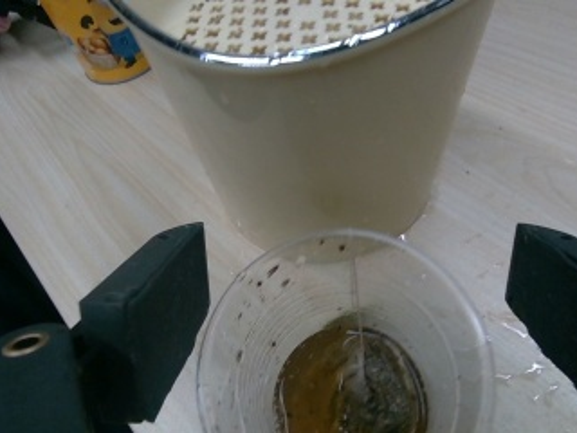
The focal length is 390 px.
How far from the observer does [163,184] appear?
0.271 metres

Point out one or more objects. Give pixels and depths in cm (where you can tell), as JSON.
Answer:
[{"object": "counter", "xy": [572, 116], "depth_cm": 25.3}, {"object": "strainer pot", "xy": [320, 116], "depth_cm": 12.7}, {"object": "clear plastic cup", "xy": [347, 340]}]

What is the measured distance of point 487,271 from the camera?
0.646 feet

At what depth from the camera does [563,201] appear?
8.43 inches

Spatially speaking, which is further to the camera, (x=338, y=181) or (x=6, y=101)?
(x=6, y=101)

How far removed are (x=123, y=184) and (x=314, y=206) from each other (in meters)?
0.160

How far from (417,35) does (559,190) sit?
0.169m

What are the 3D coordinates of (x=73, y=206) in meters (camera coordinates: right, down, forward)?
(-0.142, -0.007, 0.271)

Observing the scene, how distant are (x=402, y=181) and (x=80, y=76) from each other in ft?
1.074

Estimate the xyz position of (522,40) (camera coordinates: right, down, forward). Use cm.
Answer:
(19.6, -14.8, 31.1)

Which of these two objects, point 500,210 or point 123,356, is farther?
point 500,210

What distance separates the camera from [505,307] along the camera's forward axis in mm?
184

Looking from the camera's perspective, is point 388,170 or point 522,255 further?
point 388,170

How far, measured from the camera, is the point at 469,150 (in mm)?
248

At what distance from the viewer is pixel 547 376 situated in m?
0.164

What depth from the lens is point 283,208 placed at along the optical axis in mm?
179

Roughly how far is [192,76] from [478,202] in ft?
0.579

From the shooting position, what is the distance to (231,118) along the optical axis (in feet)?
0.444
